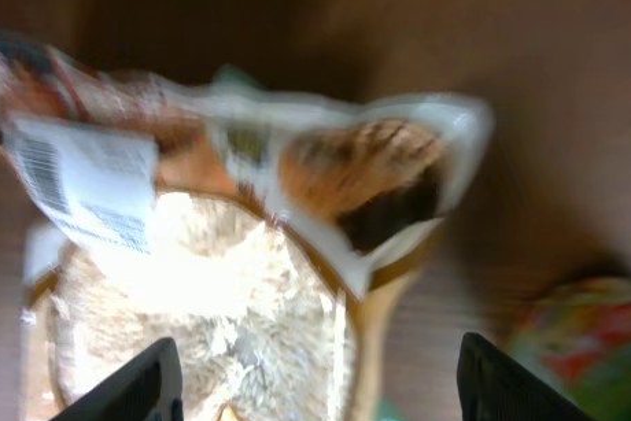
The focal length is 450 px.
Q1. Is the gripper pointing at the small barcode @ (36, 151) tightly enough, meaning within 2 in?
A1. No

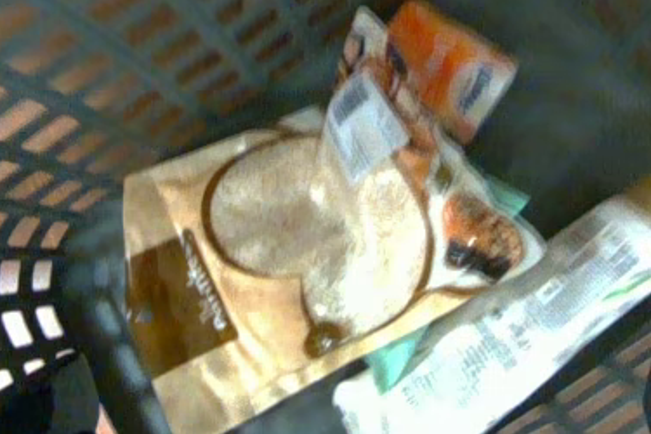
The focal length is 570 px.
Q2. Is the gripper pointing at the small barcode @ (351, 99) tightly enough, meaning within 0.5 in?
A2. No

